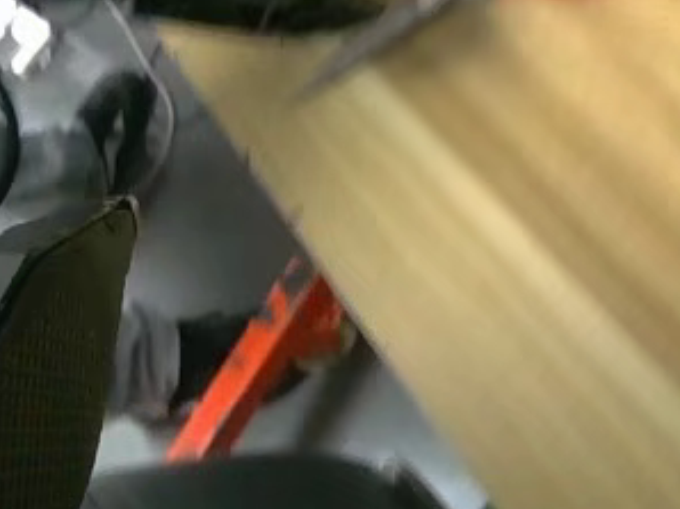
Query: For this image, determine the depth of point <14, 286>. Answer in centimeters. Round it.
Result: 8
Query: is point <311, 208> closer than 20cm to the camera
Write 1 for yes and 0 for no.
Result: 0
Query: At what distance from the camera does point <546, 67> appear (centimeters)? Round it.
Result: 27
